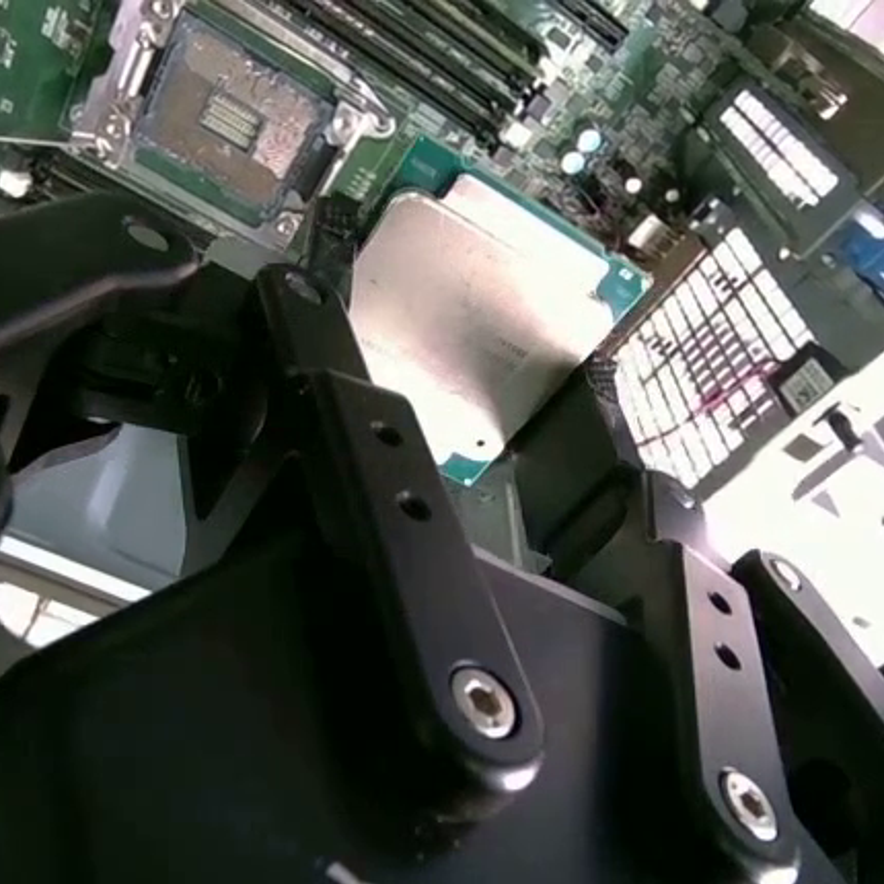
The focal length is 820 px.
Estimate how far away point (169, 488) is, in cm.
28.4
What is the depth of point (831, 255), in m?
0.211
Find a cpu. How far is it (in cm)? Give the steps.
Pixel: (482, 309)
Endpoints: (379, 222), (559, 385)
Size in the image = sqrt((559 - 379)^2 + (385 - 222)^2) = 243 px
Real size ≈ 4.6 cm
Distance from the camera = focal length * real size / size in the image = 820 * 4.6 / 243 = 15.5 cm
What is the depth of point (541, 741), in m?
0.069
